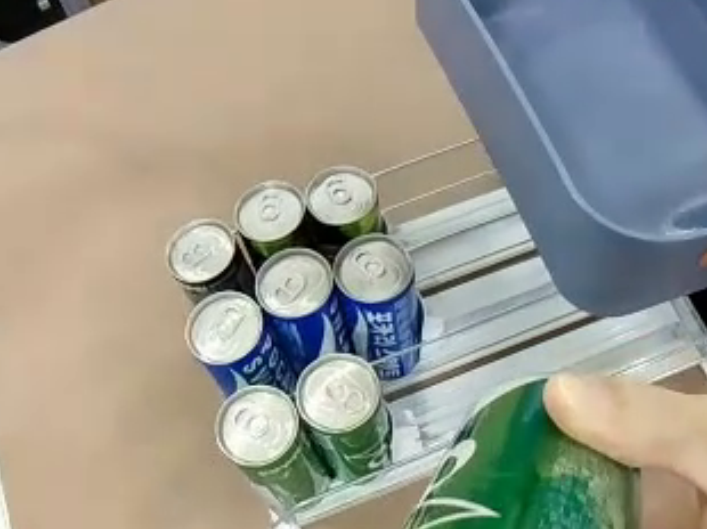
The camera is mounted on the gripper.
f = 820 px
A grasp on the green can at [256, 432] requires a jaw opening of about 0.046 m.
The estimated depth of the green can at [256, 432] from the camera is 0.487 m.
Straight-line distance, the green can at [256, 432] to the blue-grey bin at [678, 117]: 0.315 m.
